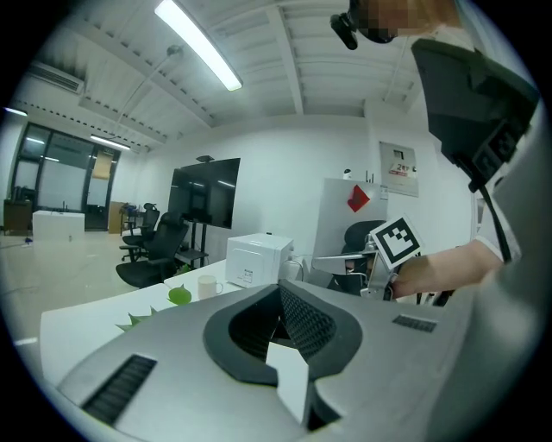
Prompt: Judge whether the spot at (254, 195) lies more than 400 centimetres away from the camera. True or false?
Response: False

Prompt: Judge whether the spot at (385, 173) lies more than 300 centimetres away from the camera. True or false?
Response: False

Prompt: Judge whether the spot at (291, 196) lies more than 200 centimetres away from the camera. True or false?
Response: False

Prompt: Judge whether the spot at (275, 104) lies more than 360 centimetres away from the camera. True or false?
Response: False

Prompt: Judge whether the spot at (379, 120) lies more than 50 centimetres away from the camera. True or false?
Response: True

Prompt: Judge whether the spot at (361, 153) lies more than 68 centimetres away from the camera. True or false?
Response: True

